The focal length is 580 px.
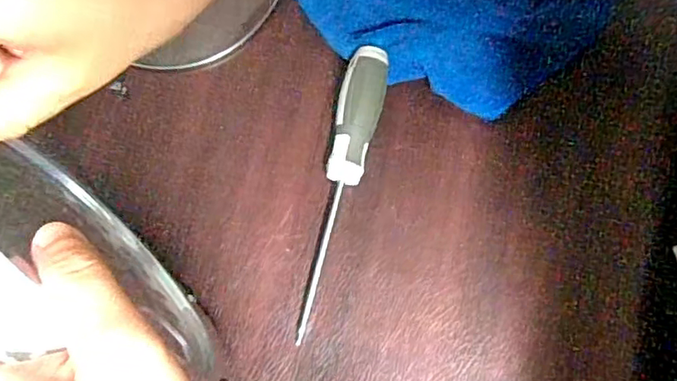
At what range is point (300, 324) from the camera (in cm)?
35.4

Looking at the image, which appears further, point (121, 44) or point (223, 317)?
point (223, 317)

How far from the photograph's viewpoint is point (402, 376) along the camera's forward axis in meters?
0.340

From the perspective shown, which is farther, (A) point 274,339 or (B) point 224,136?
(B) point 224,136

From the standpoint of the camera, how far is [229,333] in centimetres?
35.4

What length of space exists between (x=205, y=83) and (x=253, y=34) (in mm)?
47

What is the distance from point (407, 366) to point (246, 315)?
10.1 centimetres

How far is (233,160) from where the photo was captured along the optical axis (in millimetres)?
387

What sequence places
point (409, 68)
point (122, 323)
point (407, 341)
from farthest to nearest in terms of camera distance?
point (409, 68)
point (407, 341)
point (122, 323)

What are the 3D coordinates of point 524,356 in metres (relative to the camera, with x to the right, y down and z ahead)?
(0.107, 0.095, 0.337)

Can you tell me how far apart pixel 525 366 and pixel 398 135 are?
15.9 cm

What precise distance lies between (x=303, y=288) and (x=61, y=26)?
226 millimetres

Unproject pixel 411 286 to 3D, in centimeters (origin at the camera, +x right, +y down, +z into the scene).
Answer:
(4.5, 5.8, 35.4)

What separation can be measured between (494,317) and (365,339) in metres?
0.077

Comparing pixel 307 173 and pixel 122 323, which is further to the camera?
pixel 307 173

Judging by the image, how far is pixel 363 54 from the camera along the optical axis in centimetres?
37.0

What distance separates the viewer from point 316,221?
37.0 centimetres

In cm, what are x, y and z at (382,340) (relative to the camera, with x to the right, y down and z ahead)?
(2.6, 8.9, 34.8)

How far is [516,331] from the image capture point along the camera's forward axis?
13.45 inches

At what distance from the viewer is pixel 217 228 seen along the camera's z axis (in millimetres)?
374

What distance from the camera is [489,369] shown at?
336 millimetres

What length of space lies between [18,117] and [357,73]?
218mm

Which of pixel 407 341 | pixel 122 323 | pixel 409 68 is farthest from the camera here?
pixel 409 68
